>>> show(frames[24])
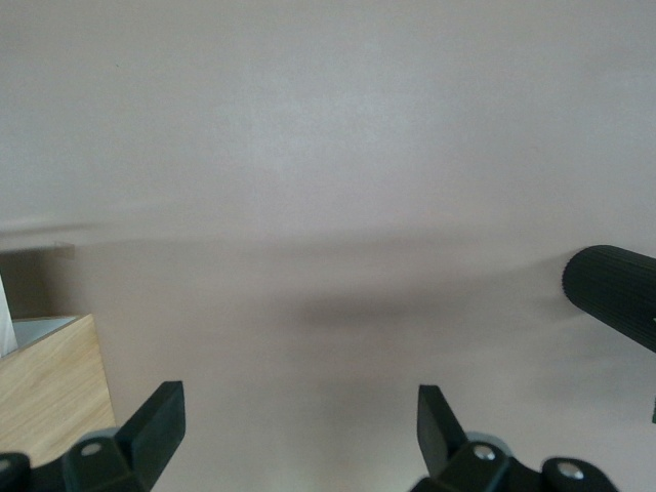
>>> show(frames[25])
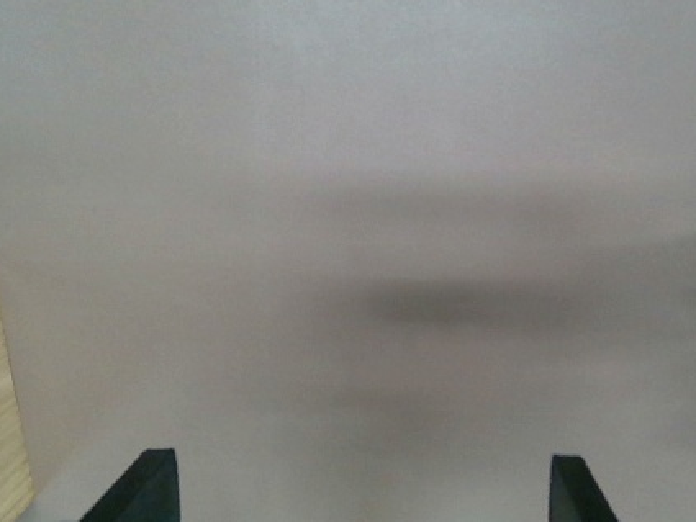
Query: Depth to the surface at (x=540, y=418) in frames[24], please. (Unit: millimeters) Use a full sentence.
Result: The distance from the camera to the surface at (x=540, y=418) in frames[24] comes out to 587 mm.
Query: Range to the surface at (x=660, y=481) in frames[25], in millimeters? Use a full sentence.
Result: The picture puts the surface at (x=660, y=481) in frames[25] at a depth of 584 mm.
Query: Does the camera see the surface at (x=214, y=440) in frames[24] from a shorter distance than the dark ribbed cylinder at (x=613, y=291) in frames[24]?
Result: no
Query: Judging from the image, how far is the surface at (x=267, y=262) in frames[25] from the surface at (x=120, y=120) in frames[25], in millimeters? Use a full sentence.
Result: Between the surface at (x=267, y=262) in frames[25] and the surface at (x=120, y=120) in frames[25], the distance is 173 mm.
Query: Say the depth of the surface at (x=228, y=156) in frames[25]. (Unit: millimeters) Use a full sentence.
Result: The range from the camera to the surface at (x=228, y=156) in frames[25] is 549 mm.
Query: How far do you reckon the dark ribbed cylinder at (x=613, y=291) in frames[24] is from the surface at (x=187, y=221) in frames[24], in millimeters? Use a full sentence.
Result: The straight-line distance between the dark ribbed cylinder at (x=613, y=291) in frames[24] and the surface at (x=187, y=221) in frames[24] is 535 mm.
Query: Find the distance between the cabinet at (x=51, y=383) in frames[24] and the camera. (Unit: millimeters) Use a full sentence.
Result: The distance from the camera to the cabinet at (x=51, y=383) in frames[24] is 487 mm.
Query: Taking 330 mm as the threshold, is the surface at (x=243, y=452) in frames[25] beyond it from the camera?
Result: yes
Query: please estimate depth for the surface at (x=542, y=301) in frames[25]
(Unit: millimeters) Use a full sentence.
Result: The distance between the lens and the surface at (x=542, y=301) in frames[25] is 548 mm.
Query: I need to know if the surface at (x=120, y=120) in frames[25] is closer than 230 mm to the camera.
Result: no
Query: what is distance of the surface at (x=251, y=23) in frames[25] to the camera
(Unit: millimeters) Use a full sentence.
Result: The depth of the surface at (x=251, y=23) in frames[25] is 513 mm.
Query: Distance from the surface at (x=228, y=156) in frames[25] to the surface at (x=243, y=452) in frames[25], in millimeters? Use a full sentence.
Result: The surface at (x=243, y=452) in frames[25] and the surface at (x=228, y=156) in frames[25] are 289 mm apart.
